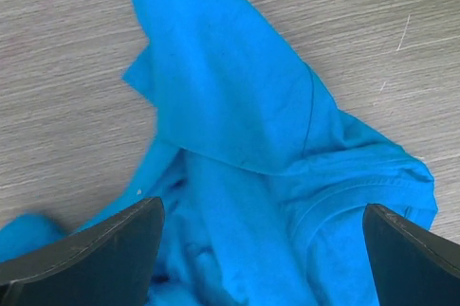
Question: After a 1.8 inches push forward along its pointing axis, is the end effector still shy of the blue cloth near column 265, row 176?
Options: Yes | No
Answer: Yes

